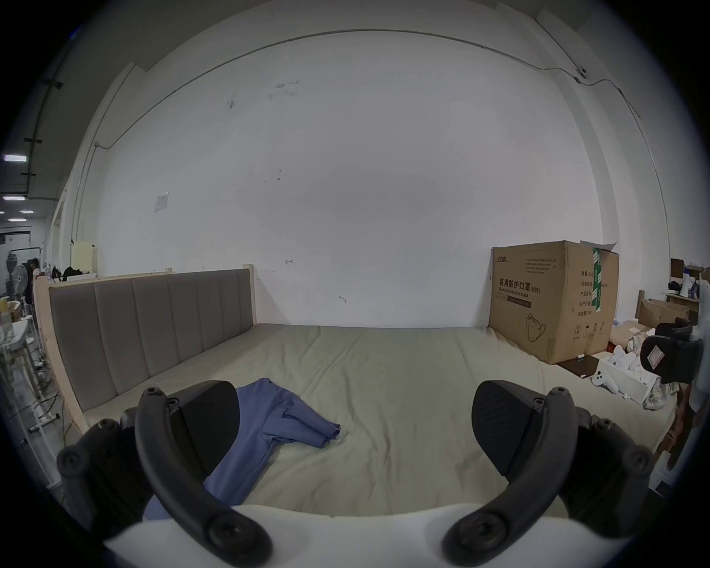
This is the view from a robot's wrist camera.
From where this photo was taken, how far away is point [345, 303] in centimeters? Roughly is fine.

123cm

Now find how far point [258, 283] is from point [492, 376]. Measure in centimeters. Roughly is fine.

133cm

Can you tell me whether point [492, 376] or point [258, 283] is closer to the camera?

point [492, 376]

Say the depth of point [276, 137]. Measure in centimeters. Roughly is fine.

116cm

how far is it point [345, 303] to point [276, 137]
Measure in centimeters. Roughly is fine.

123cm

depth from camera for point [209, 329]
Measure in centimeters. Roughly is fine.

81cm

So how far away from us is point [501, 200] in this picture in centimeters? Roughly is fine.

108cm

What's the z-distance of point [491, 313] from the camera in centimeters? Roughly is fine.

113cm

